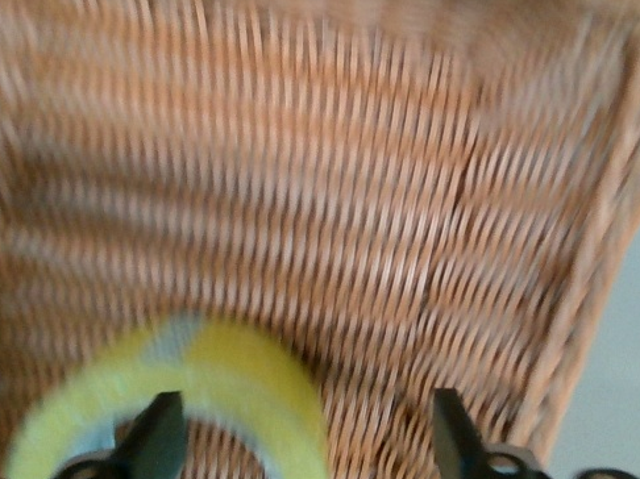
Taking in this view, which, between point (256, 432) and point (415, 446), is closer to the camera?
point (256, 432)

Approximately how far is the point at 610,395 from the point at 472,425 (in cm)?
13.2

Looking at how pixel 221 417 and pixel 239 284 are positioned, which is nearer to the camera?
pixel 221 417

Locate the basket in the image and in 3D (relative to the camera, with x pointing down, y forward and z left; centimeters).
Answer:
[377,169], at (-2.7, 19.6, -2.2)

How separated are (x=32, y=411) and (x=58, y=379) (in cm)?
1.8

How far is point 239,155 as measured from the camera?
7.63 inches

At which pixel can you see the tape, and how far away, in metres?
(253, 383), 0.169 metres

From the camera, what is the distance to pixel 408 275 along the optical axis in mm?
205

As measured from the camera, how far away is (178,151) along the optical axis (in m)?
0.193

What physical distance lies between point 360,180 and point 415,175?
2.2 cm

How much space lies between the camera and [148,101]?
189 millimetres

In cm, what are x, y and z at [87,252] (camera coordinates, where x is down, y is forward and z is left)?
(0.5, 19.9, 8.9)

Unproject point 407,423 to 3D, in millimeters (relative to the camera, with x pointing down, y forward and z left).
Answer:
(75, 210, -36)

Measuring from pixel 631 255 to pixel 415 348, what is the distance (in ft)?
0.328

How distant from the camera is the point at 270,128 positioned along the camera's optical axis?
0.630 ft

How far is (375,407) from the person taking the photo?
0.701 feet

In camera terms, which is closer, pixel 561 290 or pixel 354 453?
pixel 561 290

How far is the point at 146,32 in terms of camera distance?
184 mm

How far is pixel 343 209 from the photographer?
0.199 m
